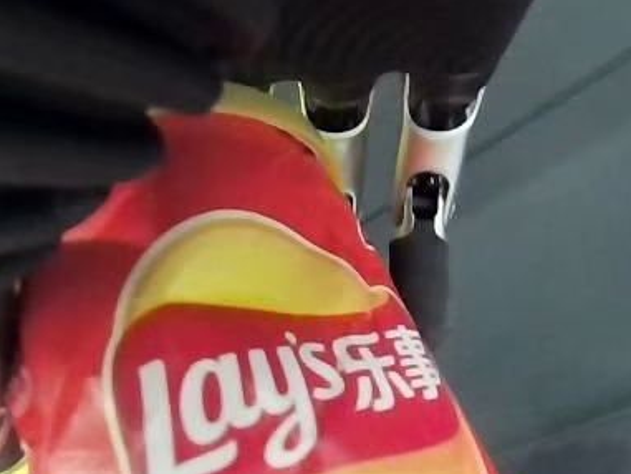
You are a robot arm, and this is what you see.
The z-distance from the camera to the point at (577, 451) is 380 mm.
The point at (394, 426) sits 69 mm from the camera.
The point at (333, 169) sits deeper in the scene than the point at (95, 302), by 41 mm.
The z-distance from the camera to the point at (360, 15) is 82 mm.
